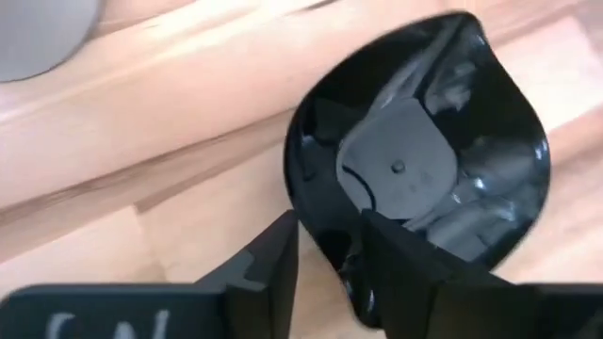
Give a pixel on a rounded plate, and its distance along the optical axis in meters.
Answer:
(38, 33), 0.112 meters

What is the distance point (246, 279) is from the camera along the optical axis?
6.0cm

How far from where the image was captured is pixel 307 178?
3.88 inches

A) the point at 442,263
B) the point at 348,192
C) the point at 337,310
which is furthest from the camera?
the point at 337,310

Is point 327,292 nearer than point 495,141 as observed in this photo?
No

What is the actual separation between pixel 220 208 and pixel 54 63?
0.086 m

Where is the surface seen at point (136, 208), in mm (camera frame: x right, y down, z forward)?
(-65, 14, 118)

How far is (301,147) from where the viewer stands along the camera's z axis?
99mm

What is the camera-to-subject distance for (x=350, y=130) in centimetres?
10.0

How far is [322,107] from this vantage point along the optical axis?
0.099 meters

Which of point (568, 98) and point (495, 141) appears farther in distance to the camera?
point (568, 98)

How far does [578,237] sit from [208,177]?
0.515ft

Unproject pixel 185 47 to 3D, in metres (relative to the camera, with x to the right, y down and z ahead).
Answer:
(-0.049, -0.051, 0.124)

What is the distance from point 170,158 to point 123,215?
0.028 m

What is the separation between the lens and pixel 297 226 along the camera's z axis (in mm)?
94

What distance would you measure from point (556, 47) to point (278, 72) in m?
0.125

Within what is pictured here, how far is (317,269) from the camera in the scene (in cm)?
12.1

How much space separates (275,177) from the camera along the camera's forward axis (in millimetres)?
123
